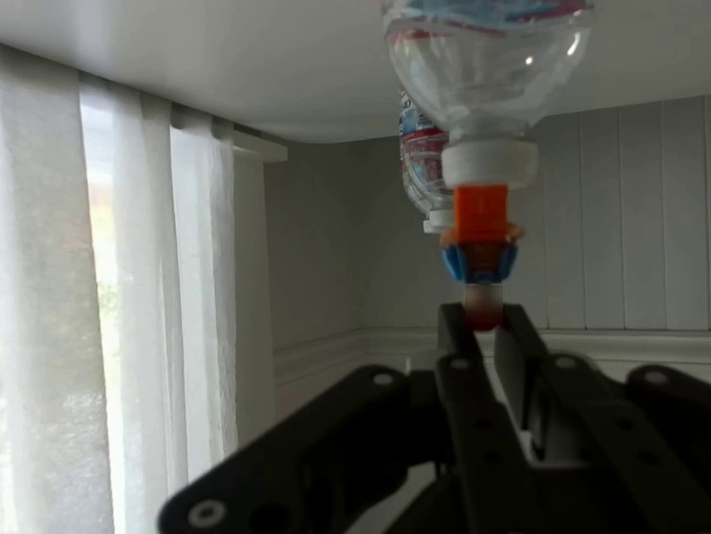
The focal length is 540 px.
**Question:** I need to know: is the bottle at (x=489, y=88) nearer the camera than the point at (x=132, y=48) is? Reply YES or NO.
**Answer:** YES.

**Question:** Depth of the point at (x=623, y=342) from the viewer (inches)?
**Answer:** 44.0 inches from the camera.

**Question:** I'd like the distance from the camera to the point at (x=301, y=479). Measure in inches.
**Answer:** It's roughly 3.5 inches from the lens.

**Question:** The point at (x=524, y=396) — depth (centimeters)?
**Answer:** It's about 13.1 centimeters away.

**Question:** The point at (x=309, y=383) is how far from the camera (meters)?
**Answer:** Approximately 1.215 meters.

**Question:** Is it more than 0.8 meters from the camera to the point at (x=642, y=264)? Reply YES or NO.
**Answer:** YES.

